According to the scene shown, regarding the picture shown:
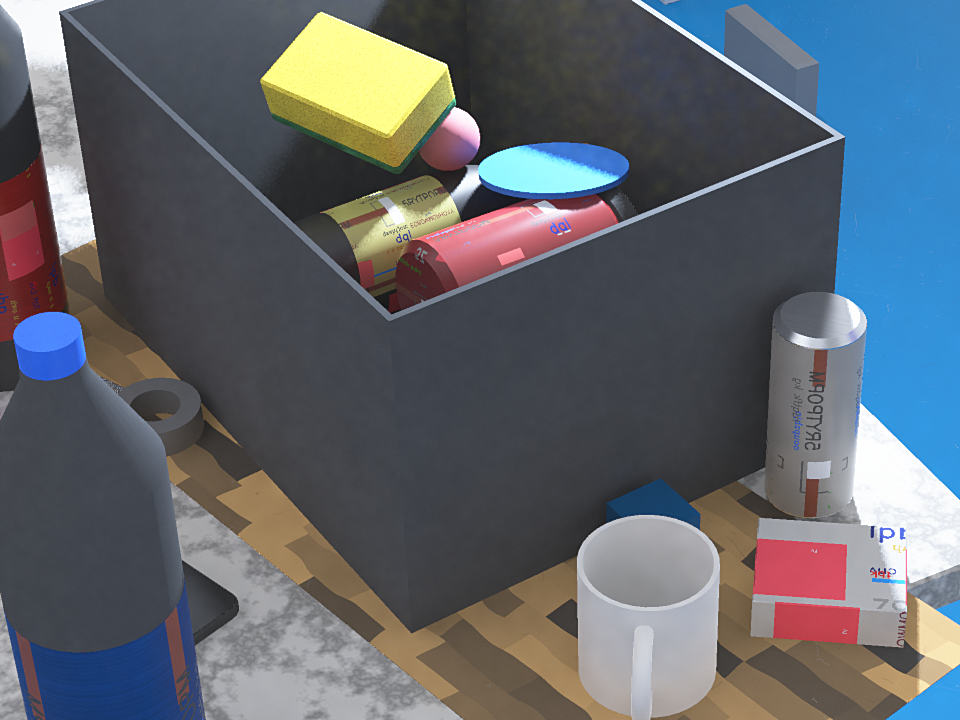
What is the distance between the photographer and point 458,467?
4.236 feet

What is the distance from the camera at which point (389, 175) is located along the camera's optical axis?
1.69 meters

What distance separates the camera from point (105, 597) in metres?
1.10

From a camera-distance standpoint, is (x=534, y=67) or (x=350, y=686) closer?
(x=350, y=686)

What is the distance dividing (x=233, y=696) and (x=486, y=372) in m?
0.23

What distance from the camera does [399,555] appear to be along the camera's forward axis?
1.31 metres

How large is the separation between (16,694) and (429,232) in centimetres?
37.5

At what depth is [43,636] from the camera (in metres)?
1.11

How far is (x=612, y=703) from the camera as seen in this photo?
128.3 centimetres

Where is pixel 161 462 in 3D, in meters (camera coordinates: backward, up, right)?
(-1.100, -0.048, -0.148)

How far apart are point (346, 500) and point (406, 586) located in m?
0.07

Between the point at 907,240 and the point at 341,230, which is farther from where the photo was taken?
the point at 907,240

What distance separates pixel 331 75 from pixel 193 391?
0.22m

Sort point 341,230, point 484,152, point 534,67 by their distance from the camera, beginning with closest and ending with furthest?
point 341,230 → point 534,67 → point 484,152

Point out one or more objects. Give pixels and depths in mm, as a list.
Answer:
- ball (452,142): 1459 mm
- coaster (553,170): 1445 mm

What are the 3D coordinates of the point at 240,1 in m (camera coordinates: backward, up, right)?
(-1.545, 0.234, -0.156)

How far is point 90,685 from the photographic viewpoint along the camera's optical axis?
112.9cm

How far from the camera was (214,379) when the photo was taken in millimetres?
1476
